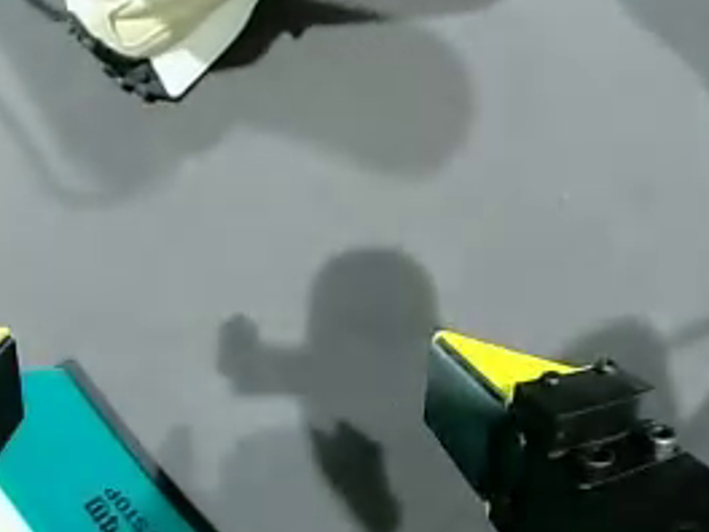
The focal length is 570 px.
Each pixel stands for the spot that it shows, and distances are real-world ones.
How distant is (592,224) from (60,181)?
1.152ft

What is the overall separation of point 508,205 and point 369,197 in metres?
0.089

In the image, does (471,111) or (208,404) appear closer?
(208,404)

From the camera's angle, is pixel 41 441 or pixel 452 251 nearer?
pixel 41 441

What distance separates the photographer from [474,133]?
355 mm

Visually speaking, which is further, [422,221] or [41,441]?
[422,221]

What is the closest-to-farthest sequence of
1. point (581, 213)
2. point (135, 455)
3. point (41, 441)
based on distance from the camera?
point (41, 441), point (135, 455), point (581, 213)

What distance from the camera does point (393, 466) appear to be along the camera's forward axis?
1.077ft

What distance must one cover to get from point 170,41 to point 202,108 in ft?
0.162

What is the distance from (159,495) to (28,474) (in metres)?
0.112

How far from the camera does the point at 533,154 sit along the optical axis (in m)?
0.355

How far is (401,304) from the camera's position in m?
0.340

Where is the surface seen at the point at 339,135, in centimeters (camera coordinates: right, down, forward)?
(-0.9, -8.1, 35.0)

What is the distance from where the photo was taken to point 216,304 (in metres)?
0.334

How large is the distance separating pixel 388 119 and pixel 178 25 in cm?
14.4

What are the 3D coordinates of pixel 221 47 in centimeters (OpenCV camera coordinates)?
(-8.6, -14.3, 34.5)

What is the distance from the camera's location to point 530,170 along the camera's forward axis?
0.354 m

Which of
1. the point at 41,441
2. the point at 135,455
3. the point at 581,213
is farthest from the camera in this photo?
the point at 581,213

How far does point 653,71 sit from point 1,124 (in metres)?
0.484

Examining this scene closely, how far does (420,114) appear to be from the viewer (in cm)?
35.5

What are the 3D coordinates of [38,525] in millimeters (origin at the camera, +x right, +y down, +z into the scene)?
(-118, 113, 189)

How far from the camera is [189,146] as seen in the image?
13.56 inches

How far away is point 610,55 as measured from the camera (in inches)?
14.49
